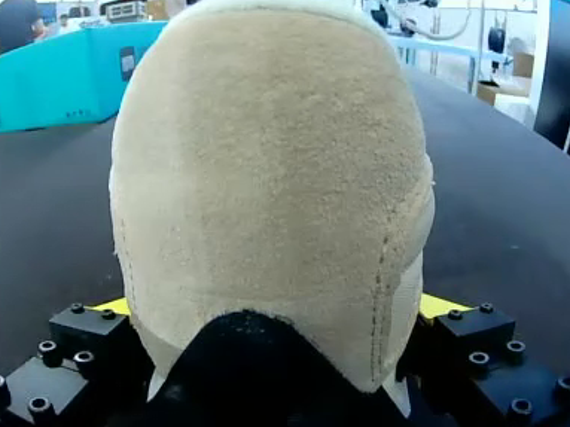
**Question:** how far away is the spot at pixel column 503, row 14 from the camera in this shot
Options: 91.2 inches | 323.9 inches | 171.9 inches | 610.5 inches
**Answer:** 91.2 inches

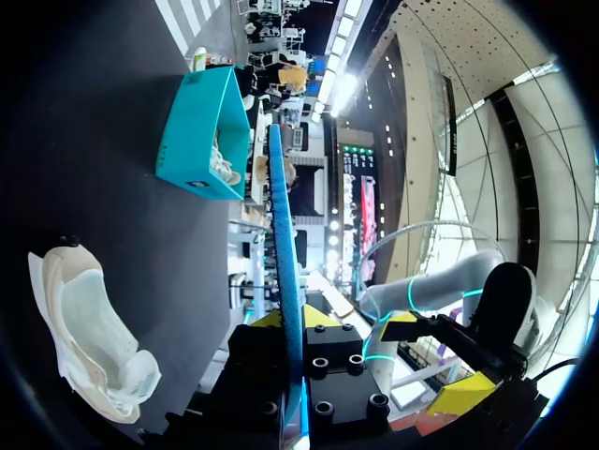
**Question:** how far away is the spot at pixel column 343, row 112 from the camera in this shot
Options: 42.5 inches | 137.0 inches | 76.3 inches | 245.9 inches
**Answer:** 245.9 inches

